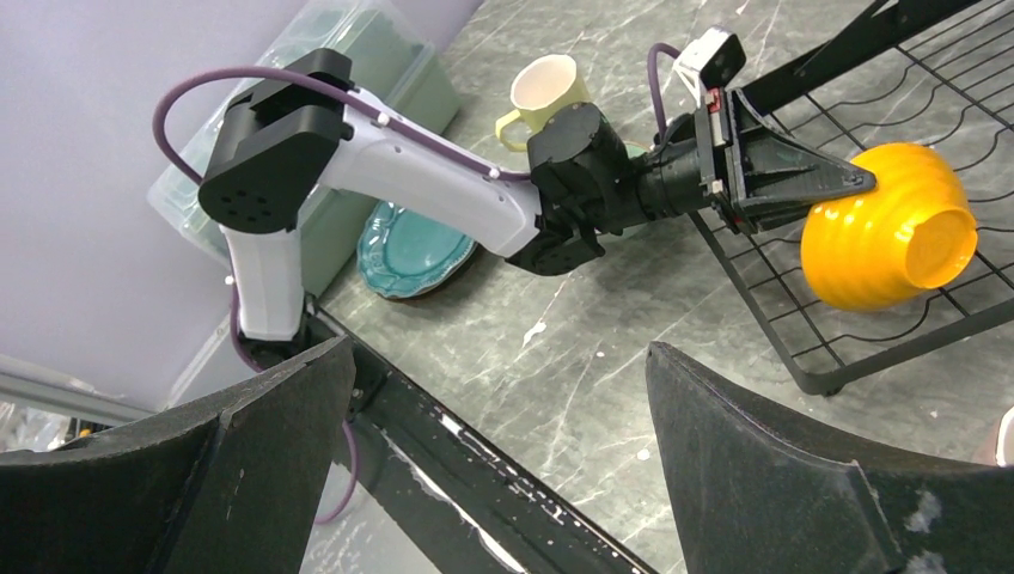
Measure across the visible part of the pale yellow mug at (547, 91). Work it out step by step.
Actual size ≈ 11.7 cm
Edges: (495, 131), (578, 68)
Size in pixels = √((578 - 495)² + (131 - 68)²) = 104 px
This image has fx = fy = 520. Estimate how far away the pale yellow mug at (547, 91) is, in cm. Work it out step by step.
Depth = focal length · actual size / size in pixels = 520 · 11.7 / 104 = 58.5 cm
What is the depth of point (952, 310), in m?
0.402
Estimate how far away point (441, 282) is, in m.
0.670
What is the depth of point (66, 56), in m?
0.625
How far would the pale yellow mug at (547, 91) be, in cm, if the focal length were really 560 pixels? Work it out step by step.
Depth = focal length · actual size / size in pixels = 560 · 11.7 / 104 = 63.0 cm
